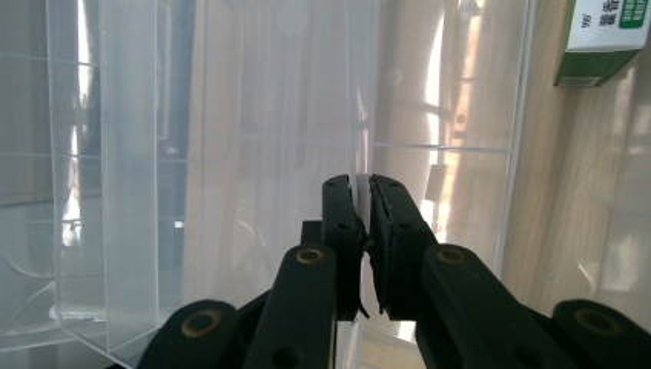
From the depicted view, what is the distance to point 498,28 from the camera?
0.811 feet

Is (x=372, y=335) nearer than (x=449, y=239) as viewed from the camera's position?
No

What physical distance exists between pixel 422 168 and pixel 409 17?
128mm

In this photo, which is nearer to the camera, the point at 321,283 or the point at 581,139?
the point at 321,283

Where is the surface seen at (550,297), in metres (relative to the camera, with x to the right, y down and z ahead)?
(0.166, 0.084, 0.245)

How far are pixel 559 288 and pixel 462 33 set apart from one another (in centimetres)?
20.5

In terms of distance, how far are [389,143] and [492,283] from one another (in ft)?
0.798

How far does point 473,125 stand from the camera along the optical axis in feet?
0.859

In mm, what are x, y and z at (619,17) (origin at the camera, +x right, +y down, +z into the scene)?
(125, -71, 141)

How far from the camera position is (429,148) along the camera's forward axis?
281mm

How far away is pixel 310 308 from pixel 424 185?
0.244 meters

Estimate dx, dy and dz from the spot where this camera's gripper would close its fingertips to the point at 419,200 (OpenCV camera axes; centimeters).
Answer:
(7.2, 0.7, 17.5)

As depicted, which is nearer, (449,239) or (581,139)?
(581,139)

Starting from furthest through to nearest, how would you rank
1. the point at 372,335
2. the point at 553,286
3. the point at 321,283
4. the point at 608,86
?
the point at 372,335
the point at 553,286
the point at 608,86
the point at 321,283

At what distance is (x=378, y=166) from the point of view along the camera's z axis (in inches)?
12.04

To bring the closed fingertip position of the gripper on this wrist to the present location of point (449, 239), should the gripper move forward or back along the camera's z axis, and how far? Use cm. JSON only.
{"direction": "forward", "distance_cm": 16.5}

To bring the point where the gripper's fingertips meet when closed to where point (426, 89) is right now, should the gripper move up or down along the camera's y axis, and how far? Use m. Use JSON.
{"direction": "up", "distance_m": 0.086}

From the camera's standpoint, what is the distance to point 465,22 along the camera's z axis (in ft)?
0.847

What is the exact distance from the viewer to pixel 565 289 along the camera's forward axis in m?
0.240

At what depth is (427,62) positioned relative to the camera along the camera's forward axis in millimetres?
275

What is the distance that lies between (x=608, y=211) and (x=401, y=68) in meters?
0.184

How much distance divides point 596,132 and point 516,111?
0.051 metres

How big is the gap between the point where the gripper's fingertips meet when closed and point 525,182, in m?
0.193

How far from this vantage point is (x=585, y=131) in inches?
8.88

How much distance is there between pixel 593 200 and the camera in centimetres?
22.7

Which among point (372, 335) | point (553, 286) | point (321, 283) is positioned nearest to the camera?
point (321, 283)

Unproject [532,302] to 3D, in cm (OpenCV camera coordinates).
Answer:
(15.6, 9.0, 25.1)
